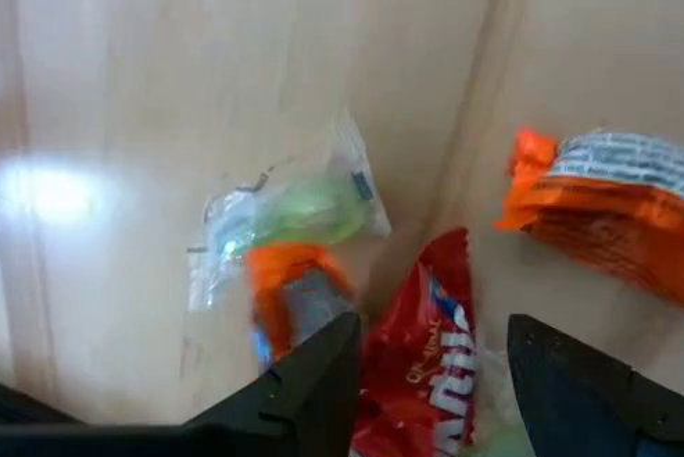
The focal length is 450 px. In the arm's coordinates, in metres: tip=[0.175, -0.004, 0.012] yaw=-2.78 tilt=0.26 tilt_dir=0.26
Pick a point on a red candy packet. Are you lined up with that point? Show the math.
Red candy packet: at (416, 377)
Spot straight below the gripper: (442, 317)
Gap right in the image ~ -0.006 m
Gap up in the image ~ -0.015 m
Image right, in the arm's axes = (cos(yaw), sin(yaw)) = (cos(-2.78), sin(-2.78)) = (-0.935, -0.354)
Image up, in the arm's axes = (-sin(yaw), cos(yaw)) = (0.354, -0.935)
Move = gap right * image right + gap up * image up = -0.006 * (-0.935, -0.354) + (-0.015) * (0.354, -0.935) = (0.000, 0.016) m
Target = tip + move = (0.175, -0.004) + (0.000, 0.016) = (0.175, 0.012) m
Distance to move = sqrt(0.000**2 + 0.016**2) = 0.016 m
Lined up (within 0.02 m)? 0.016 < 0.02, so yes
